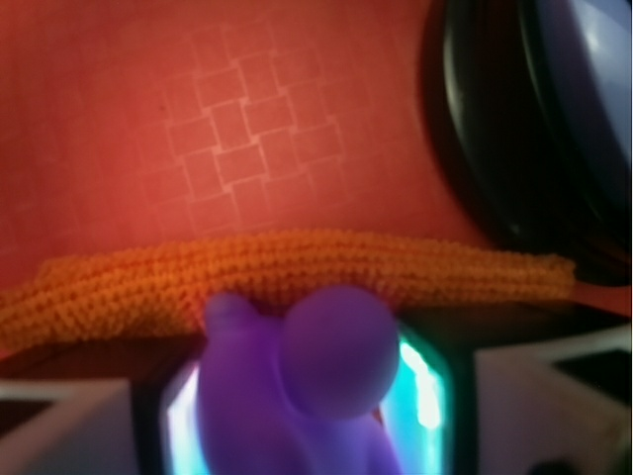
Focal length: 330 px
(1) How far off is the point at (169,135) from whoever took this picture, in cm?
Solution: 6.4 cm
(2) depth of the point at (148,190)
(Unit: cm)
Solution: 6.5 cm
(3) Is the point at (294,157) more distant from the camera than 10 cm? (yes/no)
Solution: no
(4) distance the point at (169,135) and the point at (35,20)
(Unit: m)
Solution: 0.040 m
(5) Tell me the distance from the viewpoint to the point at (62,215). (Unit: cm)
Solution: 6.5 cm
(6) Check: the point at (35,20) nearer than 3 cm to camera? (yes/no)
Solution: no
